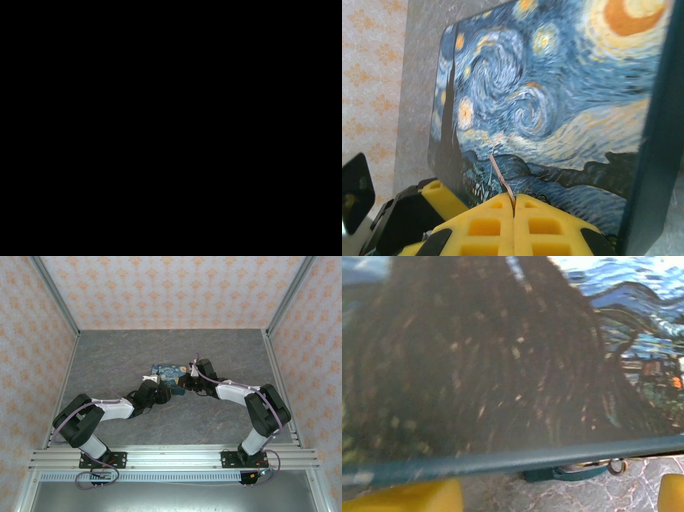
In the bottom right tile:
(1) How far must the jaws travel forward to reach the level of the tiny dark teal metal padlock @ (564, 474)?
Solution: The tiny dark teal metal padlock @ (564, 474) is 3.4 cm ahead.
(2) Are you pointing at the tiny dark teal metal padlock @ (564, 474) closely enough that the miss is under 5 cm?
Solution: yes
